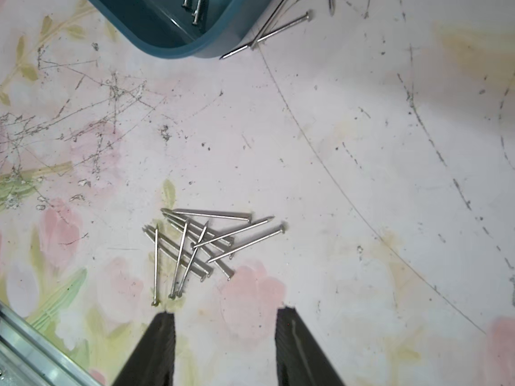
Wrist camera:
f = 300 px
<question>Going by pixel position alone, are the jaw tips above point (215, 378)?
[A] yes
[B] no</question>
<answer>[A] yes</answer>
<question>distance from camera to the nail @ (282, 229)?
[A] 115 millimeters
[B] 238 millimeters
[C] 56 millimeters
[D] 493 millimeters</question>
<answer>[B] 238 millimeters</answer>
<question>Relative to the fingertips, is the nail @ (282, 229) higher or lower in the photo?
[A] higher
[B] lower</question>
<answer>[A] higher</answer>
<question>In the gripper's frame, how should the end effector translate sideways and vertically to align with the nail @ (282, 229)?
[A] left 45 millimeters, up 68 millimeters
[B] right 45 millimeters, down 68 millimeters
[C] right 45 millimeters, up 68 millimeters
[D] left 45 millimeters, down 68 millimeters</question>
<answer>[B] right 45 millimeters, down 68 millimeters</answer>
